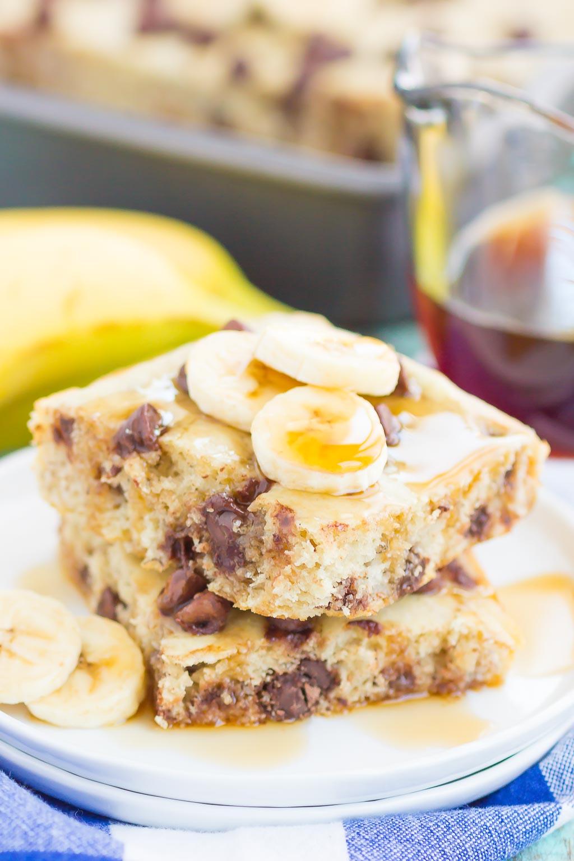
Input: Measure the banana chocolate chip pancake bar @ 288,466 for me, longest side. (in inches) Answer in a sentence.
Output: The actual length of the banana chocolate chip pancake bar @ 288,466 is close to 4.1 inches.
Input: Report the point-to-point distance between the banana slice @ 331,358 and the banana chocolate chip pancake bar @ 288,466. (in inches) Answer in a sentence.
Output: Measured in 3D, the distance from the banana slice @ 331,358 to the banana chocolate chip pancake bar @ 288,466 is 1.1 inches.
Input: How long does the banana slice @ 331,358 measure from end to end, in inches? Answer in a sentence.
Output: The longest side of the banana slice @ 331,358 is approximately 1.2 inches.
